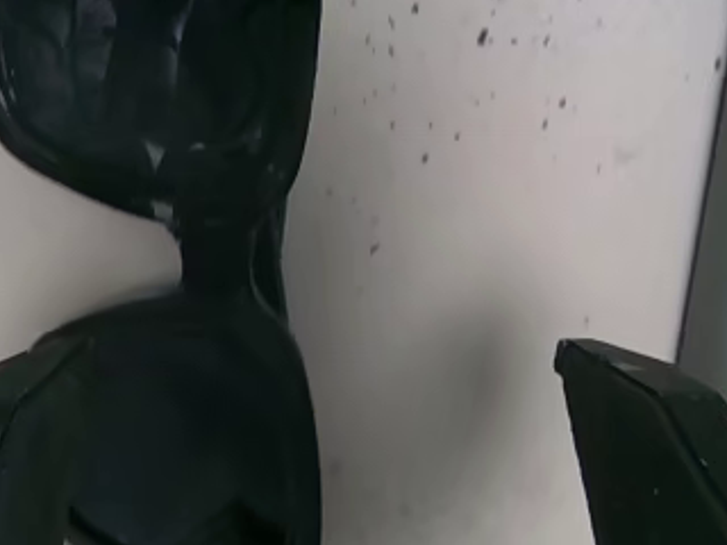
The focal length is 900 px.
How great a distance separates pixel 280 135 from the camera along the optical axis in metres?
0.129

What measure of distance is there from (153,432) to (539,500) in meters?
0.088

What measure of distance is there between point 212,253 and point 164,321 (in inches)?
0.55

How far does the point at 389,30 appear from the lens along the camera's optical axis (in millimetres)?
146

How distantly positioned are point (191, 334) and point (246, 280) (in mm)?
13

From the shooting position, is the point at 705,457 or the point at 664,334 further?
the point at 664,334

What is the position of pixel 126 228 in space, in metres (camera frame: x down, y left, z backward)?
(-0.007, 0.039, -0.145)

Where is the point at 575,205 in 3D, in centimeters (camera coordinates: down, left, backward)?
(-1.2, -3.8, -17.0)

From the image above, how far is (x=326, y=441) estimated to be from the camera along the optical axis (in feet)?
0.571

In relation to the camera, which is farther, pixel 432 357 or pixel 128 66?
pixel 432 357

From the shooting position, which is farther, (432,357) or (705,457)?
(432,357)

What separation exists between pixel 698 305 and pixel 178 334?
10.0 centimetres

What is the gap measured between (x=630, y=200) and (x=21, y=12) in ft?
0.366

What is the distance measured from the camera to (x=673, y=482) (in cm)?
9.9

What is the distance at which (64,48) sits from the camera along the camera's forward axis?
0.405 ft

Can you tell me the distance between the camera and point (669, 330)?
0.187m

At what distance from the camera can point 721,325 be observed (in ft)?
0.577

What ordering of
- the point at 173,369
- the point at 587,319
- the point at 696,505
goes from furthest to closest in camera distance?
the point at 587,319 > the point at 173,369 > the point at 696,505

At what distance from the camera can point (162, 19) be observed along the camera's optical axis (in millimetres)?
122

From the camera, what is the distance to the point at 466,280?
16.9 cm

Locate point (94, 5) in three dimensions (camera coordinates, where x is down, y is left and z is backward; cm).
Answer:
(-3.7, 3.7, -12.1)

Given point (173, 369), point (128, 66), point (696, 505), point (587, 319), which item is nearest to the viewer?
point (696, 505)

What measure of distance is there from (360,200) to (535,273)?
38 millimetres
